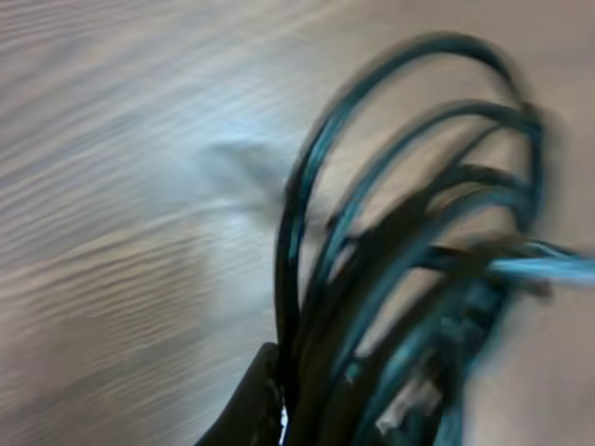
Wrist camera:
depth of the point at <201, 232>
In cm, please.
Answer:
About 25.9 centimeters from the camera.
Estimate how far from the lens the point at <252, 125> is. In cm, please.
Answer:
About 27.1 centimeters.
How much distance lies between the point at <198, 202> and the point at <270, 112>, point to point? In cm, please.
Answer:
Straight line: 7.8 centimeters.
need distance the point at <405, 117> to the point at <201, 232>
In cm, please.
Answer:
They're about 17.3 centimeters apart.
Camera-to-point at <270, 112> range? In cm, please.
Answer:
27.5 centimeters.
